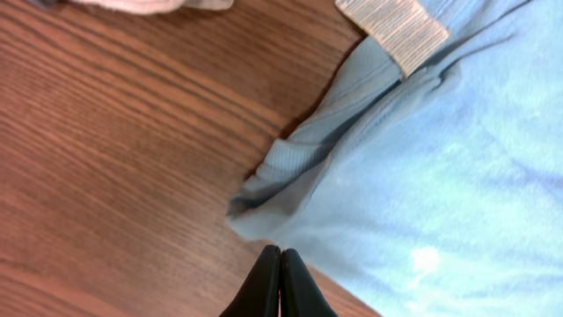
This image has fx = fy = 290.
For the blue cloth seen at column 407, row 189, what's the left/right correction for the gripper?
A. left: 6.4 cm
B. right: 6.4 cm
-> B
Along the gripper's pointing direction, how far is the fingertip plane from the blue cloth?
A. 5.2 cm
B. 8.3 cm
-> A
